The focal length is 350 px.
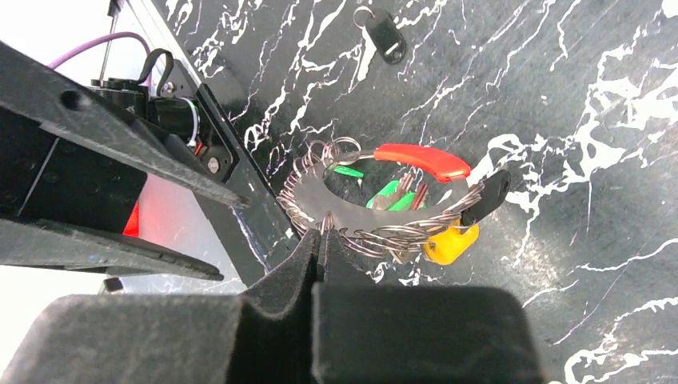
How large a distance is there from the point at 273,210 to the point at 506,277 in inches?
9.74

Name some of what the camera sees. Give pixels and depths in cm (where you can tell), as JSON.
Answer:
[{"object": "keyring", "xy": [320, 200]}, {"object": "bench", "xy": [576, 121], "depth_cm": 20.9}, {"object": "yellow key", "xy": [446, 244]}]

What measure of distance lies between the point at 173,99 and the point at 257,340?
45.7cm

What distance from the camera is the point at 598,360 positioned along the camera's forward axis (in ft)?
0.70

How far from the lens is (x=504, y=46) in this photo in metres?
0.23

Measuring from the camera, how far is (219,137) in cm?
43.2

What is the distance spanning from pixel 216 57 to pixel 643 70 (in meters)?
0.41

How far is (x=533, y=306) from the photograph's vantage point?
234 millimetres

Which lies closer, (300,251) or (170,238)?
(300,251)

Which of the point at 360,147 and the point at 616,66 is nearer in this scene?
the point at 616,66

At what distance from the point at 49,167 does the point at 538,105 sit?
272 millimetres

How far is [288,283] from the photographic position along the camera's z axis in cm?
8.5

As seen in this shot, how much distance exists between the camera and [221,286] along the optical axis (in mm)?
472

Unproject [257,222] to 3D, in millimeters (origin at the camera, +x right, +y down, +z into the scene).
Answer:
(-97, 32, 413)

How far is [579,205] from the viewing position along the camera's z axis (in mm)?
212

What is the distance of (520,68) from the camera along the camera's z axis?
0.736 feet

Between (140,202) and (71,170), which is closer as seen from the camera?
(71,170)

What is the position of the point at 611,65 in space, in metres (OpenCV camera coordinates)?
(0.155, -0.075, 0.196)
